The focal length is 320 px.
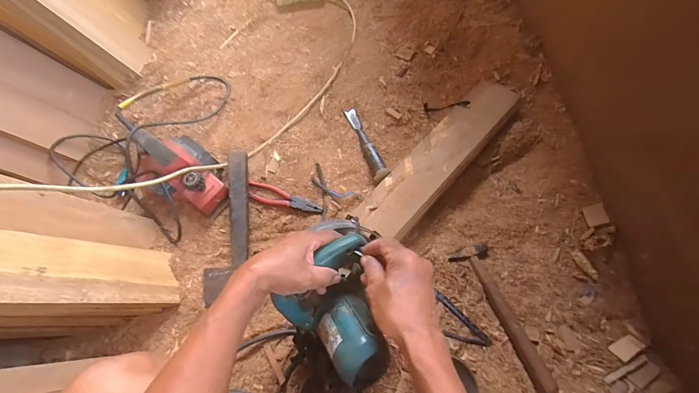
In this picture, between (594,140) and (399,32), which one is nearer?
(594,140)

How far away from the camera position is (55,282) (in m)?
0.512

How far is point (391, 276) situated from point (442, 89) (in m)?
0.689

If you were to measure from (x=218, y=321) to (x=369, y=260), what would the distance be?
0.192m

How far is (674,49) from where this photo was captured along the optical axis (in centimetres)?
52.9

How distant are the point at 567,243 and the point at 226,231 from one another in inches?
29.49

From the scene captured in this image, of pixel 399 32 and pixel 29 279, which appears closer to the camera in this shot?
pixel 29 279

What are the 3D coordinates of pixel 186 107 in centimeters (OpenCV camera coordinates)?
(-46.2, -25.2, 91.1)

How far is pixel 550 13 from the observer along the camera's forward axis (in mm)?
791

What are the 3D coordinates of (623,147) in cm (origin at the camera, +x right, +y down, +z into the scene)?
(53.9, -9.7, 63.3)

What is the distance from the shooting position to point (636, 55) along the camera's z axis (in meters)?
0.591

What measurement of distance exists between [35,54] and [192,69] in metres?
0.395

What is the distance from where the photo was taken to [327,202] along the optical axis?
0.757m

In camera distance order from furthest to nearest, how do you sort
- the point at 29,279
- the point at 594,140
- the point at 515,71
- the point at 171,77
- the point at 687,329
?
the point at 171,77 > the point at 515,71 > the point at 594,140 > the point at 687,329 > the point at 29,279

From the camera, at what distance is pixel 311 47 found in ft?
3.255

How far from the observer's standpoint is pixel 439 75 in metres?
0.907

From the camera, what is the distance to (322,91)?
901 millimetres

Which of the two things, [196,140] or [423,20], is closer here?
[196,140]

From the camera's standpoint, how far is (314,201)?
767 mm

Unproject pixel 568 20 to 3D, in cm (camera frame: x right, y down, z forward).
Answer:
(50.2, -40.2, 73.5)

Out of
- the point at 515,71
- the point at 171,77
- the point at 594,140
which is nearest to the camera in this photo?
the point at 594,140

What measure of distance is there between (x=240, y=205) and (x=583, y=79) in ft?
2.658

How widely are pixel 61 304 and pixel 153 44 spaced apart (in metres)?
0.820
